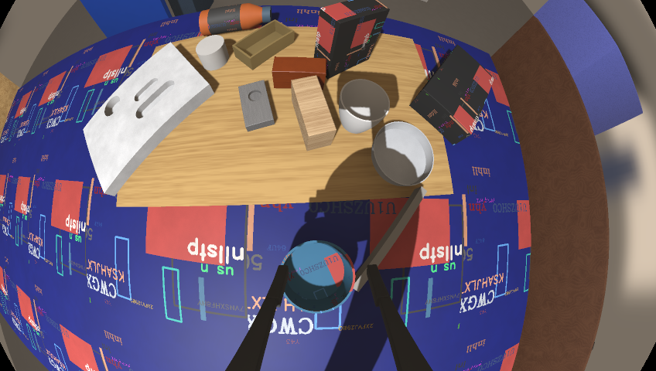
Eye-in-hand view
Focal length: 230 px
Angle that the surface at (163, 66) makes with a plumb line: 90 degrees
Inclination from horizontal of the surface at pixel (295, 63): 0 degrees
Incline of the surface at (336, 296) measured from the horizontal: 85 degrees
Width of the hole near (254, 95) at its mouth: 18 millimeters
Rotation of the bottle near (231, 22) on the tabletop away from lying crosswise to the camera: 5 degrees
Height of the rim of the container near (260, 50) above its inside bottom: 23 millimeters
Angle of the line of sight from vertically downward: 14 degrees
